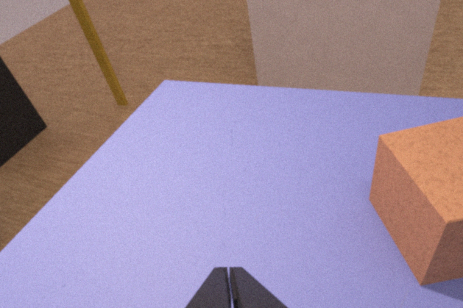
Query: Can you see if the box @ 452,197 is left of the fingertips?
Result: no
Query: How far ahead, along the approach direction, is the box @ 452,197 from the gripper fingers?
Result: 0.7 inches
